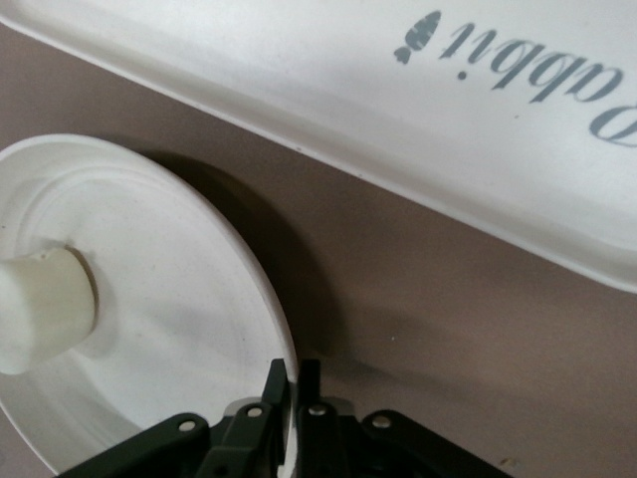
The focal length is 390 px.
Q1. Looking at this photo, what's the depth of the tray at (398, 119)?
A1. approximately 127 millimeters

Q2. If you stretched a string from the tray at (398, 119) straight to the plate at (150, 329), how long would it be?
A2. approximately 154 millimeters

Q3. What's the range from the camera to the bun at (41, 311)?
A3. approximately 175 millimeters

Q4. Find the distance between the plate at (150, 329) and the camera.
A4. approximately 192 millimeters

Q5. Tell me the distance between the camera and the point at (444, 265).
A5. approximately 136 millimeters

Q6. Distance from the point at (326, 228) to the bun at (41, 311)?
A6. approximately 139 millimeters

